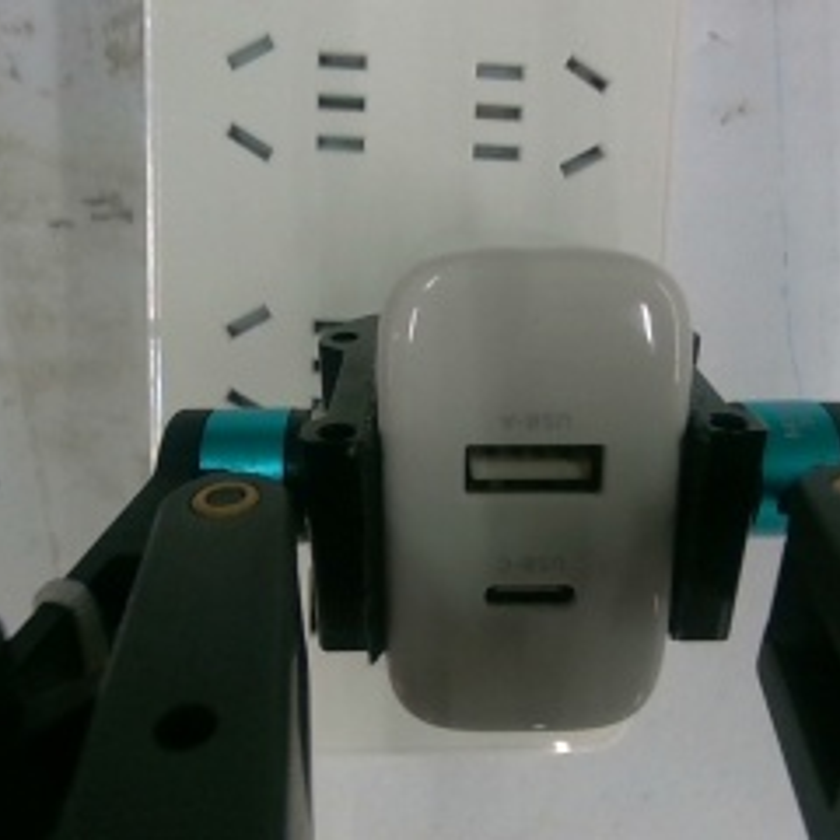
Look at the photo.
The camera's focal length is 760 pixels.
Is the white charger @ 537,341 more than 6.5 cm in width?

No.

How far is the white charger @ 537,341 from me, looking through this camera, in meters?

~0.086 m.

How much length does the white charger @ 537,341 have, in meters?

~0.059 m.

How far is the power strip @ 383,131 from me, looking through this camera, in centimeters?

~12.1 cm.

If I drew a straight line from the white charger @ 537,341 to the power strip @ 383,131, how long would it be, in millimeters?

~54 mm.

